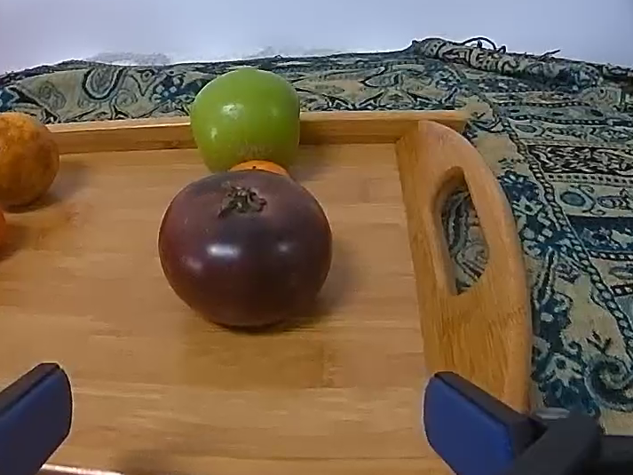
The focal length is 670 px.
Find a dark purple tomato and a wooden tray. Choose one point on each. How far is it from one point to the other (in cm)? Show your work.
Dark purple tomato: at (245, 240), depth ≈ 23.2 cm
Wooden tray: at (195, 420), depth ≈ 21.3 cm
Difference across the image ≈ 6.2 cm
Depth difference = 23.2 - 21.3 = 1.9 cm
Straight-line distance = sqrt(difference across the image^2 + depth difference^2) = sqrt(6.2^2 + 1.9^2) = 6.5 cm
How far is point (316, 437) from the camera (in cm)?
20.2
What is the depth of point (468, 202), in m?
0.328
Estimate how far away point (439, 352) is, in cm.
22.2
